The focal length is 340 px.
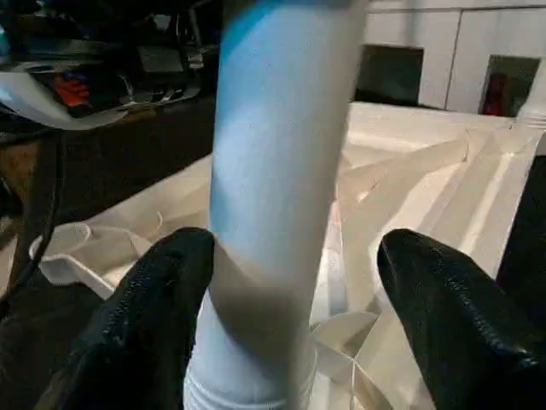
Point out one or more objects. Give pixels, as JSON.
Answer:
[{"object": "socket there", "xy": [255, 384]}]

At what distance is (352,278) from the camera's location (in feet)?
0.827

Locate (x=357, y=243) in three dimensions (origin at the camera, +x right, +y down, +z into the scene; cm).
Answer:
(7.1, 2.9, 28.5)

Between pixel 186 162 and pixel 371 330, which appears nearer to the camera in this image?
pixel 371 330

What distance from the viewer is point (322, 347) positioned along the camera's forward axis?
7.88 inches

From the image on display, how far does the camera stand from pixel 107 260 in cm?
32.0

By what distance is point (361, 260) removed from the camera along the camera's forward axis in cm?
26.8

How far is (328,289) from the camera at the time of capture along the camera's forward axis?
0.246 m

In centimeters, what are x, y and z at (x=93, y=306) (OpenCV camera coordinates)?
(-15.6, 8.4, 28.9)

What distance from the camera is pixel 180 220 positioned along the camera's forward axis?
14.33 inches

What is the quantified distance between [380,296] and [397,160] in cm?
22.2

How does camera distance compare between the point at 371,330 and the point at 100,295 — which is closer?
the point at 371,330

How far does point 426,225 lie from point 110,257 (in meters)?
0.296

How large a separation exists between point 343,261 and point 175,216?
19.4 cm

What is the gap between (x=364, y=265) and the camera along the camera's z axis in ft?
0.864

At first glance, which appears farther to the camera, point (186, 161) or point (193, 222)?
point (186, 161)

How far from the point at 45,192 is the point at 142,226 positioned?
20.7cm

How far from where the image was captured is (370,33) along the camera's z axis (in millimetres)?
710
